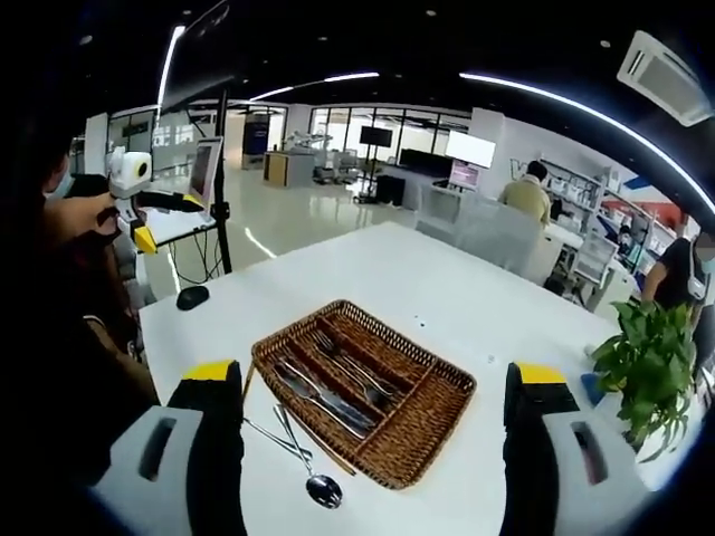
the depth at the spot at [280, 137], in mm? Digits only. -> 5849
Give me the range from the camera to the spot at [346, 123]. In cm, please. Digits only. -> 556.5
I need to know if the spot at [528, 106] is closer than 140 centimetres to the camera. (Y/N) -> N
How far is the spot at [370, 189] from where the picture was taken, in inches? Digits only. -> 194.1
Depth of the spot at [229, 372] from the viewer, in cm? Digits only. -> 8.3
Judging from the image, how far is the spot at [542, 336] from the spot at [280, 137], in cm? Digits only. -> 723.0
